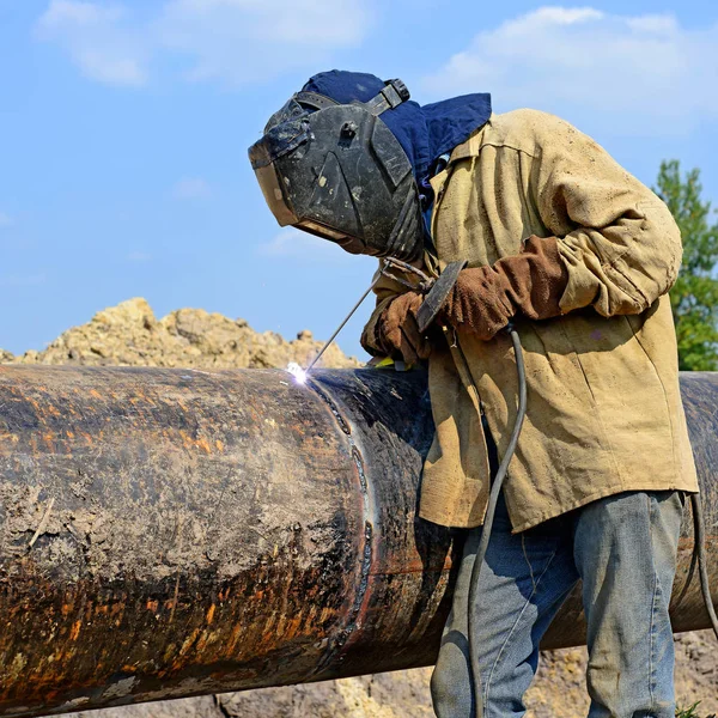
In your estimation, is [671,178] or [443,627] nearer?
[443,627]

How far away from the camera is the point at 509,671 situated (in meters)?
5.50

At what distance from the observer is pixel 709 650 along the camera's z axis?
10844 mm

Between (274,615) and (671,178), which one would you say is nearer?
(274,615)

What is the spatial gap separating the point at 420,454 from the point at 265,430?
637 mm

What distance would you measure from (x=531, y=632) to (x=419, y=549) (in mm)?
414

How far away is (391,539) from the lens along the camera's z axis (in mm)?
5457

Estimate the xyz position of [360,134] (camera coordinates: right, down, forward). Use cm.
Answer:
(0, -59, 564)

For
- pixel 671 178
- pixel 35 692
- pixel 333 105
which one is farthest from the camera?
pixel 671 178

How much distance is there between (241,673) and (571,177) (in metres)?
1.47

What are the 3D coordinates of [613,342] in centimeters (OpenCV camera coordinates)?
(64, -4, 541)

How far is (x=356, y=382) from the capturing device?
5.96m

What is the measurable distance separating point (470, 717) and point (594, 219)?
128 cm

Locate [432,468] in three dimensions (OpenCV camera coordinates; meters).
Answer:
(0.19, 0.29, 5.59)

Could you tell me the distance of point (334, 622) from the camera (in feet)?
17.6

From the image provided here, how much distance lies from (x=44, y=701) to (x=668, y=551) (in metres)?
1.60

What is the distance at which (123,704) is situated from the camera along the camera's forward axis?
5.20 meters

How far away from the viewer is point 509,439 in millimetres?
5437

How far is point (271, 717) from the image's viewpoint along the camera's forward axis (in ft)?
30.5

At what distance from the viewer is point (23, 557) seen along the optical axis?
4.39 meters

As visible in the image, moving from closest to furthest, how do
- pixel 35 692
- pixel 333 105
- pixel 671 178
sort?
pixel 35 692, pixel 333 105, pixel 671 178

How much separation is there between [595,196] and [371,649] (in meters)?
1.34
